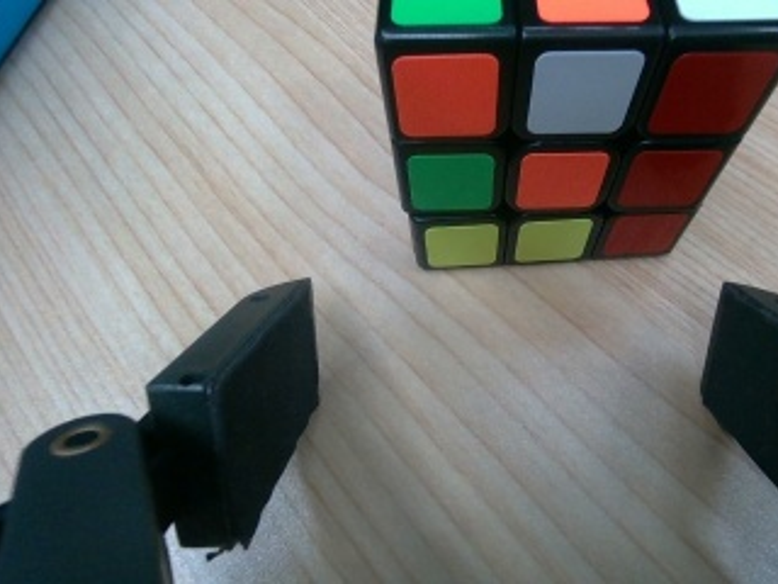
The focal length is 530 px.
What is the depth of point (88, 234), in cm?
12.0
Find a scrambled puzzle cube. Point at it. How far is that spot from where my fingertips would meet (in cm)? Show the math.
Where the fingertips would meet: pixel (500, 332), depth ≈ 11.2 cm
Scrambled puzzle cube: pixel (572, 105), depth ≈ 7.1 cm
Ahead = object depth − fingertip depth = 7.1 − 11.2 = -4.1 cm
Right of the fingertips ≈ 0.6 cm
Down from the fingertips ≈ -3.3 cm
Distance = √(ahead² + right² + down²) = √((-4.1)² + 0.6² + (-3.3)²) = 5.3 cm
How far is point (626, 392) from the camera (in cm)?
10.2
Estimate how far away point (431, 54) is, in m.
0.06
